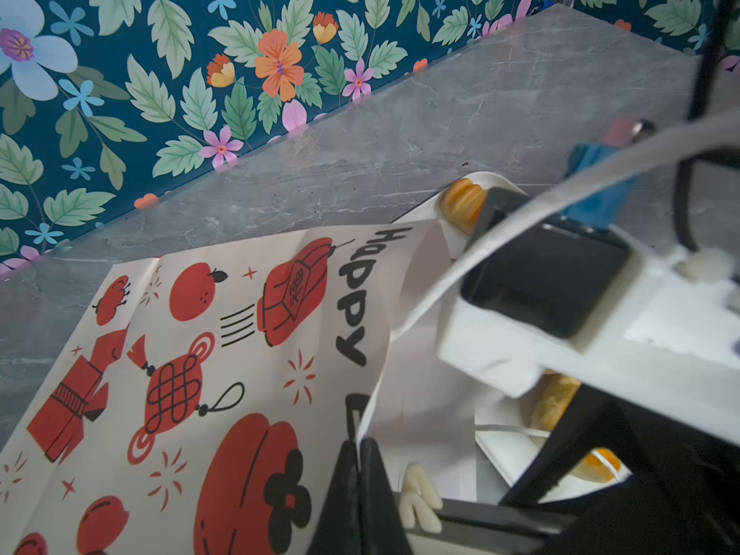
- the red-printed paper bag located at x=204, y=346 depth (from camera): 188 mm.
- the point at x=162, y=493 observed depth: 147 mm.
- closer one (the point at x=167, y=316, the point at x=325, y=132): The point at x=167, y=316.
